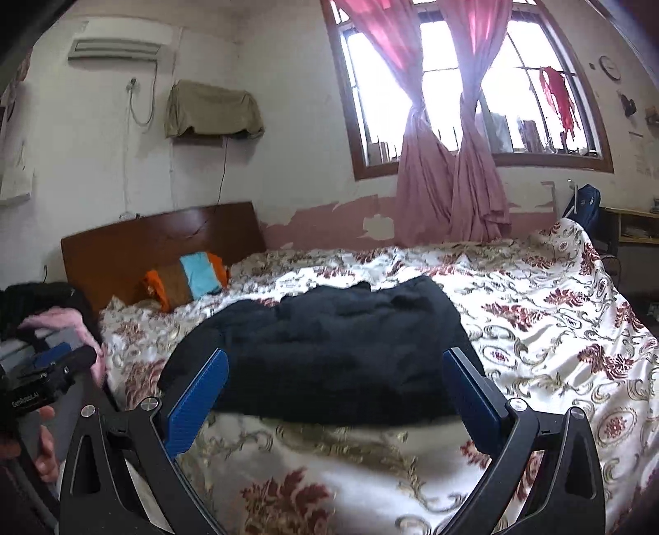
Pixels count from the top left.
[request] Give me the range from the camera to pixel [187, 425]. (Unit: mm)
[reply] About 67 mm
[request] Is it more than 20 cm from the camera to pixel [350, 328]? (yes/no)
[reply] Yes
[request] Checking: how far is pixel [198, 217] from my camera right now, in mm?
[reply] About 1478 mm
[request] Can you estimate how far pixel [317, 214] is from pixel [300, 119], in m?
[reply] About 0.745 m
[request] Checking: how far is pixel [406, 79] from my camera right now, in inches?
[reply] About 45.4 in
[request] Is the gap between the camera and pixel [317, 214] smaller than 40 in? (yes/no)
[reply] No
